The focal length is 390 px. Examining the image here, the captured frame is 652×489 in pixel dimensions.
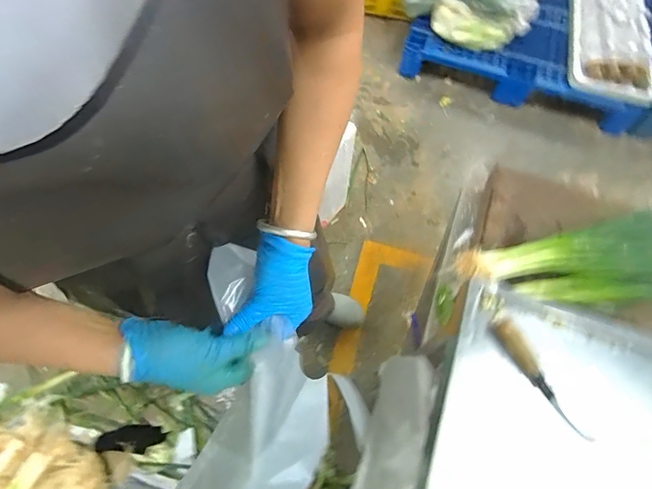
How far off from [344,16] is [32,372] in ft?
4.531

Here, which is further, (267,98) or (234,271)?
(234,271)

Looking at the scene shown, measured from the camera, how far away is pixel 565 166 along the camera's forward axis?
162.8 centimetres

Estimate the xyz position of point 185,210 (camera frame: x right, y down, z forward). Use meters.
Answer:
(-0.124, -0.030, 0.340)

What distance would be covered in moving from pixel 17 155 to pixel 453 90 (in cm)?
207.2

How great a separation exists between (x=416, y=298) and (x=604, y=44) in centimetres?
150.9

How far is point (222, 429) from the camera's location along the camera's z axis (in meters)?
0.692

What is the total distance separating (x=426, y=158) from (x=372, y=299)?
71.4cm

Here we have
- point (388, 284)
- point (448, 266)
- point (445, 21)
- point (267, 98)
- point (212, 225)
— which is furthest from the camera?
point (445, 21)

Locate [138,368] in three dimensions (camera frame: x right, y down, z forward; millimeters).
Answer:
(-167, 110, 345)

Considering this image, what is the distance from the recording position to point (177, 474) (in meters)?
1.133

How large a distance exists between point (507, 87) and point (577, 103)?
35.8 cm

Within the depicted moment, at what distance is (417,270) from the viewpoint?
1.414 metres

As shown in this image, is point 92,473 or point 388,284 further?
point 388,284

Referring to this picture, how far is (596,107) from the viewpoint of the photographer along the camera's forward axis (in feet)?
5.752

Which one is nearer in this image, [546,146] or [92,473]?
[92,473]

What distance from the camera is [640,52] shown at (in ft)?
5.703

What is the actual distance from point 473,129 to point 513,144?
18.8cm

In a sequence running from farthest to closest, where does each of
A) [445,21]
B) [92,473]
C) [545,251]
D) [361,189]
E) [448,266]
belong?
[445,21]
[361,189]
[448,266]
[545,251]
[92,473]

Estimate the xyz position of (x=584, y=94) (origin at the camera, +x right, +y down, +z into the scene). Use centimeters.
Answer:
(116.2, -67.3, 173.0)

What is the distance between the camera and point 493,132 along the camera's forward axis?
176.7 cm

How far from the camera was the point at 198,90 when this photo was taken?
0.241 meters

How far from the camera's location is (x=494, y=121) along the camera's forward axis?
1.793m
